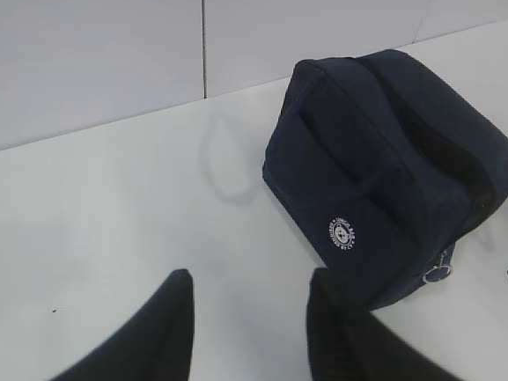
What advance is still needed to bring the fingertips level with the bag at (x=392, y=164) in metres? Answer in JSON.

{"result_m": 0.234}

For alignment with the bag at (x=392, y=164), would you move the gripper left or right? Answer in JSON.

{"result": "right"}

